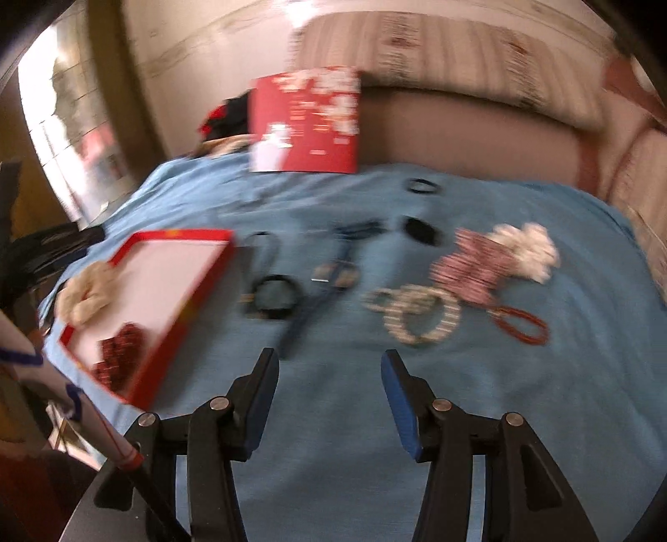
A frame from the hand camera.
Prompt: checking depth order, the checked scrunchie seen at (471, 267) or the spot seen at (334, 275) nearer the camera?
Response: checked scrunchie

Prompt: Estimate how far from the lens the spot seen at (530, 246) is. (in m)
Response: 0.245

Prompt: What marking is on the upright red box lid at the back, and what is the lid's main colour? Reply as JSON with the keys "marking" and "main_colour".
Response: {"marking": "pale floral print", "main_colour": "red"}

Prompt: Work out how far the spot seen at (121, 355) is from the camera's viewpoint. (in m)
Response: 0.205

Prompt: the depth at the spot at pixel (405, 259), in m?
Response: 0.281

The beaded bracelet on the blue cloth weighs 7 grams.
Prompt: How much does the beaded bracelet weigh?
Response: The beaded bracelet weighs 7 grams.

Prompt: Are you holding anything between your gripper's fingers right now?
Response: No, my gripper's fingers are open with nothing between them.

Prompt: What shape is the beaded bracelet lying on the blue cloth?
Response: The beaded bracelet is round, like a ring.

